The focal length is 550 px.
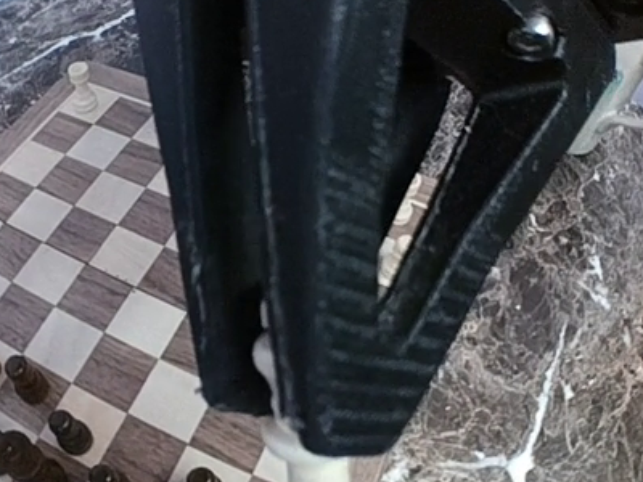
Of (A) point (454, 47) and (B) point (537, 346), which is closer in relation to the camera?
(A) point (454, 47)

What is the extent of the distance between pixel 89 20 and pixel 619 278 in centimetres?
49.0

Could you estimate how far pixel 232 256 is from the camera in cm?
7.6

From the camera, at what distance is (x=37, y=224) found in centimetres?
27.7

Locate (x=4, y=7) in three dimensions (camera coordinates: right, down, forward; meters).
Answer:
(-0.317, -0.236, 0.456)

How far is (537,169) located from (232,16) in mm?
52

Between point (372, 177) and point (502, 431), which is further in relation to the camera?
point (502, 431)

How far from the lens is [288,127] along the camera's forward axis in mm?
58

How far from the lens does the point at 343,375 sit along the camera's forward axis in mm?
65

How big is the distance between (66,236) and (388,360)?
0.826 feet

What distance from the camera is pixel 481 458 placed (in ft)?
0.848

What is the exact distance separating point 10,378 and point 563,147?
220 mm

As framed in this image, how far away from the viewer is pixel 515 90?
0.083m

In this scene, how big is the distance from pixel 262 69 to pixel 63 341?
0.737ft

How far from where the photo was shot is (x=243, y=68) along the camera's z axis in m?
0.077

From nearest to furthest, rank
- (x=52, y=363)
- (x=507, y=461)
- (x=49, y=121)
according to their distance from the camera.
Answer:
(x=52, y=363), (x=507, y=461), (x=49, y=121)

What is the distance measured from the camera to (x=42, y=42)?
42.3cm

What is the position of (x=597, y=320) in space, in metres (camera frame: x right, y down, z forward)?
(0.176, 0.050, 0.321)

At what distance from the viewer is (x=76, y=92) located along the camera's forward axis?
323 mm

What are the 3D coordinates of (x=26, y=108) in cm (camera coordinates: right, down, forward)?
(-22.3, -10.1, 37.0)

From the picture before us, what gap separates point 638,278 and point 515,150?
0.335 meters

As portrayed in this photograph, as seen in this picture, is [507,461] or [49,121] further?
[49,121]

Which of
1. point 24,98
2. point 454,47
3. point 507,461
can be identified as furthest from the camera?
point 24,98
